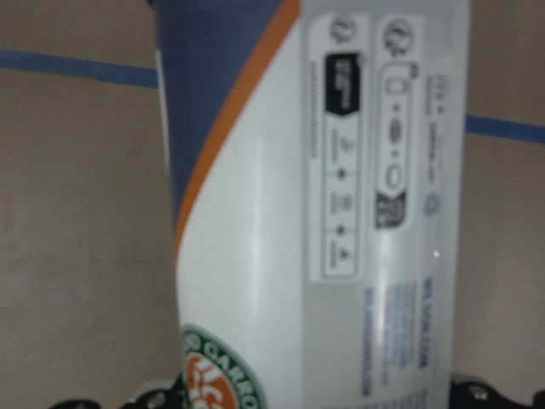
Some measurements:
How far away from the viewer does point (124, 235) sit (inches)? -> 8.9 in
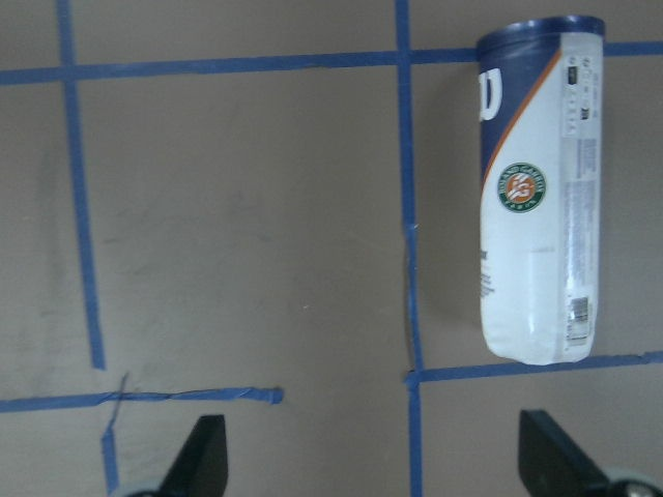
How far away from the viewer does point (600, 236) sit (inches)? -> 14.5 in
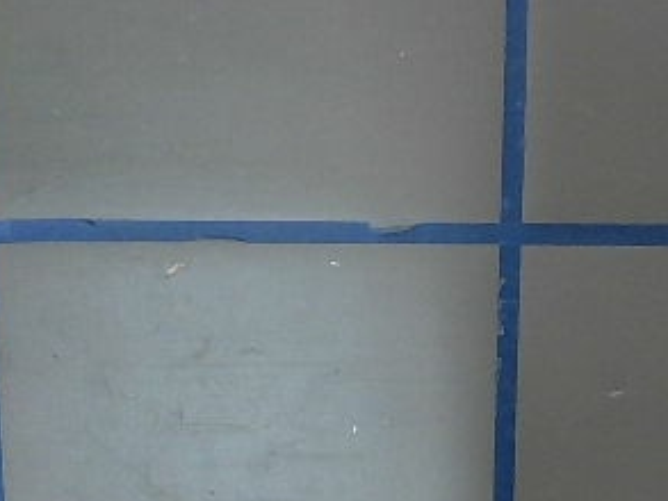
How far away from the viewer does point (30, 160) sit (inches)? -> 19.4 in
